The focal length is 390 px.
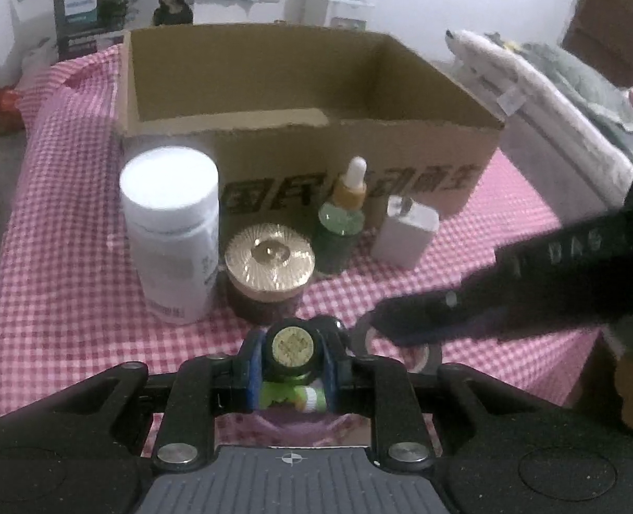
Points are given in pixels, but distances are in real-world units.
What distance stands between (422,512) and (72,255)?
29.1 cm

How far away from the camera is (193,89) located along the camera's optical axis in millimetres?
380

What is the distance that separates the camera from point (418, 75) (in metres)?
0.392

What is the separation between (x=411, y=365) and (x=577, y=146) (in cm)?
60.8

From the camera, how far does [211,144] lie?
20.9cm

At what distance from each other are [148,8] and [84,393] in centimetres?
120.4

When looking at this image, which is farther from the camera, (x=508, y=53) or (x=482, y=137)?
(x=508, y=53)

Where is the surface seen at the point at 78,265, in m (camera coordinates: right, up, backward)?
(-0.176, -0.007, -0.252)

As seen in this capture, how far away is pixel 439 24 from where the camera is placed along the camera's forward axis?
77.23 inches

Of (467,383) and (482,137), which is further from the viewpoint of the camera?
(482,137)

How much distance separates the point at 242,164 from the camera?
8.99 inches

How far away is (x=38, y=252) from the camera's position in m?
0.250

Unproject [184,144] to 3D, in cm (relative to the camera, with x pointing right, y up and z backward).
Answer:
(-7.2, 6.2, -20.1)

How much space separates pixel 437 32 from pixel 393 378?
2469 mm

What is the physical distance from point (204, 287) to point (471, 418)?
181 mm

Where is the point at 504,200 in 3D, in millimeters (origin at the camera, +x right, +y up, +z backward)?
(225, 67, -425)

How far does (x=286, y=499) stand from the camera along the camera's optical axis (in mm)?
52

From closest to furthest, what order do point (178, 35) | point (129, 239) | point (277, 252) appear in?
point (129, 239)
point (277, 252)
point (178, 35)

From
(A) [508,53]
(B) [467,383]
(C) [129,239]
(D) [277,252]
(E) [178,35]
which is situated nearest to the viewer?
(B) [467,383]

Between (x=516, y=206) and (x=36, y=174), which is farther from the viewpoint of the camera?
(x=516, y=206)

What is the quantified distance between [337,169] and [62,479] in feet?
0.809

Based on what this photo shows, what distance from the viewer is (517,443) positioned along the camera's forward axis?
0.061 m

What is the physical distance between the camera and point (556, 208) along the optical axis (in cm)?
67.3
